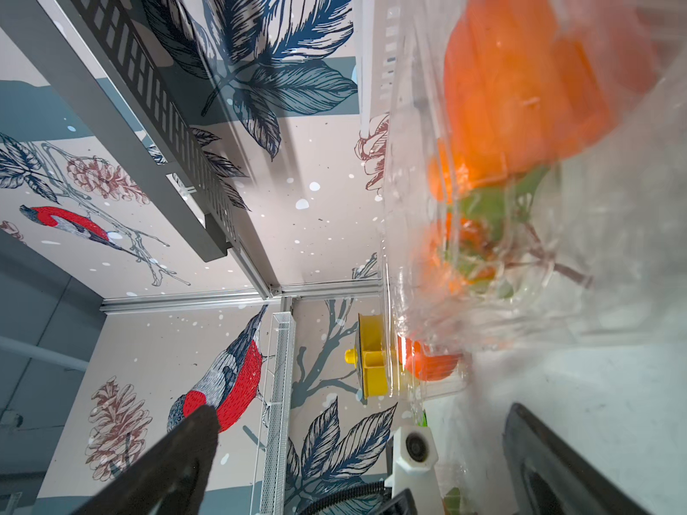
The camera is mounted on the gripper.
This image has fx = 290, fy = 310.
the point at (275,89) camera distance (meters): 0.453
viewer distance to the point at (270,308) (meters): 0.937
range the point at (270,308) to the point at (618,467) (meters): 0.886
lens-to-point at (303,89) distance (meters): 0.452
